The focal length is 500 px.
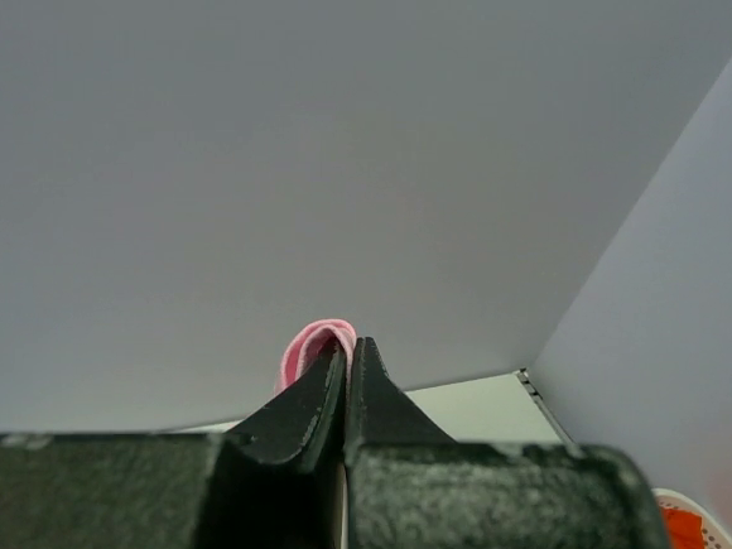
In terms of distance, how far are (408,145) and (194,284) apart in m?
0.282

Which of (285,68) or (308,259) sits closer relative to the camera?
(285,68)

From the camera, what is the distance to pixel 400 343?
0.791 meters

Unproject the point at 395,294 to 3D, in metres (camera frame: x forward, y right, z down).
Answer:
(0.704, 0.042, 0.029)

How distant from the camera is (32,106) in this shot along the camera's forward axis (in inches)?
15.10

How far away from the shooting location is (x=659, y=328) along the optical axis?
0.772m

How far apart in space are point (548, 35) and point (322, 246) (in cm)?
33.0

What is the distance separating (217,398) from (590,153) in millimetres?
617

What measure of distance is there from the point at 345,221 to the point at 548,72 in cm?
27.6

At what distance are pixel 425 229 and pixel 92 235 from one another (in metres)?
0.374

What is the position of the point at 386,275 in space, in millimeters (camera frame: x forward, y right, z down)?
(670, 28, 2)

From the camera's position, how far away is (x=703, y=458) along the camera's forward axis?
725 mm

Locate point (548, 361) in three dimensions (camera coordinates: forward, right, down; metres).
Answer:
(0.989, 0.368, 0.176)

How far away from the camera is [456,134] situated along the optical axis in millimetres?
550

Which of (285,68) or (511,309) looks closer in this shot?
(285,68)

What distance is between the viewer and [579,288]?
0.887 m

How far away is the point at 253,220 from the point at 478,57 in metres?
0.283

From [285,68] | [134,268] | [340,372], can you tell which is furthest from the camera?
[134,268]

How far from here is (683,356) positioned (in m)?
0.741

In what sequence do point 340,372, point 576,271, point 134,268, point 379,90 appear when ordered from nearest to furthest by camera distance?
point 340,372 → point 379,90 → point 134,268 → point 576,271

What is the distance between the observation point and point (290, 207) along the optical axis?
537 millimetres

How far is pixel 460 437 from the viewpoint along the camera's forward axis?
33.39 inches

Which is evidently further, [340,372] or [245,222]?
[245,222]
